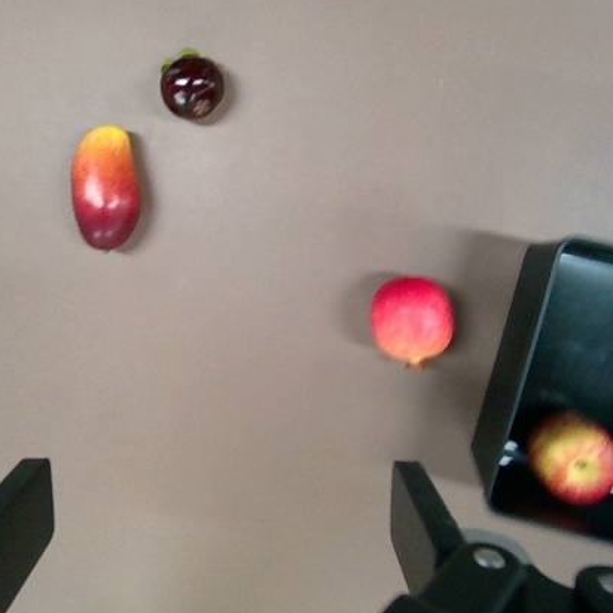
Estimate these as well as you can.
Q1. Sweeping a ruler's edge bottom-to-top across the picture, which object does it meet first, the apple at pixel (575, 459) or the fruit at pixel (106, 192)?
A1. the apple

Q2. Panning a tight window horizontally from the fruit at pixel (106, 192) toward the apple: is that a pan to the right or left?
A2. right

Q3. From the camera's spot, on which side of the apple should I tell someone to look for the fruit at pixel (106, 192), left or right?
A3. left

